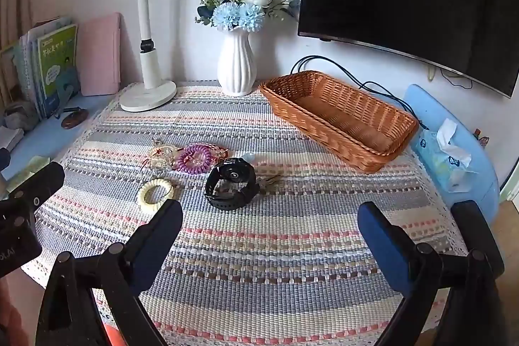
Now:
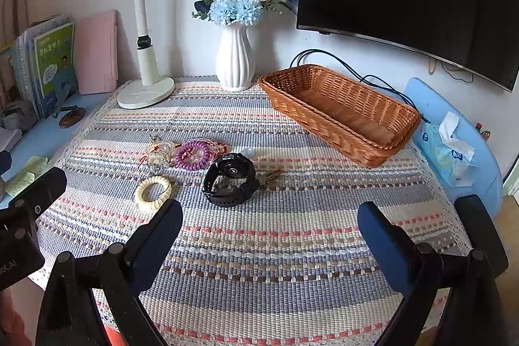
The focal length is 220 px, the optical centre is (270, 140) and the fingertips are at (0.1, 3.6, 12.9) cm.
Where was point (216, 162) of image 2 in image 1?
[217, 167]
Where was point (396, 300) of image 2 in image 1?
[394, 301]
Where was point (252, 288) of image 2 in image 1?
[251, 289]
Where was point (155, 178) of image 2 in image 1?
[157, 181]
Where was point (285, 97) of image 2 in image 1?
[286, 103]
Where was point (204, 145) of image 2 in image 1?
[206, 150]
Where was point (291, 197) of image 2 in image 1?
[291, 201]
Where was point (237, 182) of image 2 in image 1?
[238, 186]
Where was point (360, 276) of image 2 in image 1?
[357, 278]
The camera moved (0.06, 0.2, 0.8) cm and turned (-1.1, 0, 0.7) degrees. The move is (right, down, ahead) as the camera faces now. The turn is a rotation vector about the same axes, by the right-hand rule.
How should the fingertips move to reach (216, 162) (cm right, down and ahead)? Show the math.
Same point in image 1: (217, 167)
Lens distortion: small
Corrected for the turn = (217, 167) rotated by (1.1, 0, -0.7) degrees = (217, 163)
Parallax in x = 217 - 216 = 1 px, too small to triangulate
Estimated depth: about 27.8 cm
Right of the camera: about -7.0 cm
Down from the camera: about 2.9 cm
Offset = (right, down, depth) - fingertips = (-7.0, 2.9, 27.8) - (0.1, 3.6, 12.9) = (-7.1, -0.7, 14.9) cm
Would the fingertips close on that exact spot? no
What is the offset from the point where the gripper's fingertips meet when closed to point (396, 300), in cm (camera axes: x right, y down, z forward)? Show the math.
Same point in image 1: (394, 301)
Lens distortion: too large to triangulate
Estimated depth: about 15.8 cm
Right of the camera: about 13.4 cm
Down from the camera: about 17.1 cm
Offset = (right, down, depth) - fingertips = (13.4, 17.1, 15.8) - (0.1, 3.6, 12.9) = (13.3, 13.5, 2.9) cm
Would the fingertips close on that exact spot? no
